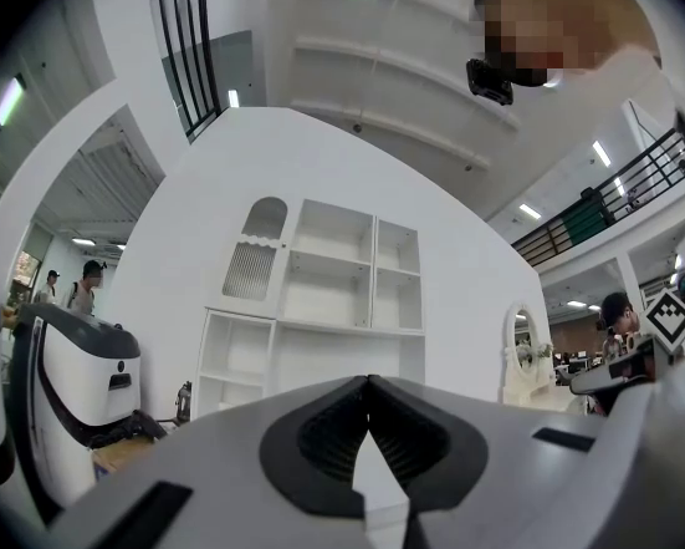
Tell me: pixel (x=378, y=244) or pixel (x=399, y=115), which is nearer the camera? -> Pixel (x=378, y=244).
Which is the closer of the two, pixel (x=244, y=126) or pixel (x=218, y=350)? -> Closer: pixel (x=218, y=350)
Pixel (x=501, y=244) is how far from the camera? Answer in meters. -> 1.58m.
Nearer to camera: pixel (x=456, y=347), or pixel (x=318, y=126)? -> Should be pixel (x=456, y=347).
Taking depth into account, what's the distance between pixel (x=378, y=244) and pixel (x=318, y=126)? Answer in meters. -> About 1.57m.
